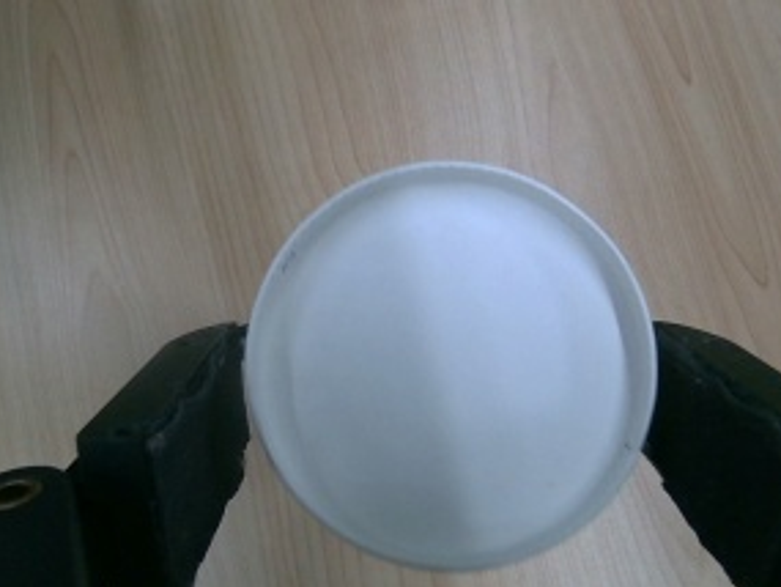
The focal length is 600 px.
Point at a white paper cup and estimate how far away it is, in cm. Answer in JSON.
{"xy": [453, 352], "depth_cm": 8.7}
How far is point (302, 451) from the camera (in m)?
0.09
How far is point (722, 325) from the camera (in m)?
0.26
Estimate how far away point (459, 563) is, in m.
0.08
